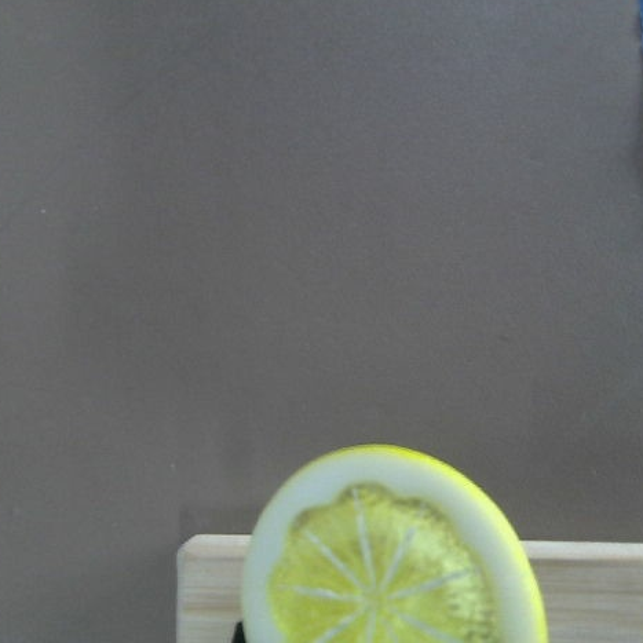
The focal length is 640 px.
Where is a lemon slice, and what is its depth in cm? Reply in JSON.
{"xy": [379, 547], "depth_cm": 12.6}
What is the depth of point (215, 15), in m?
0.238
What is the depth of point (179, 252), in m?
0.231
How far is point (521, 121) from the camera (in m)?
0.219
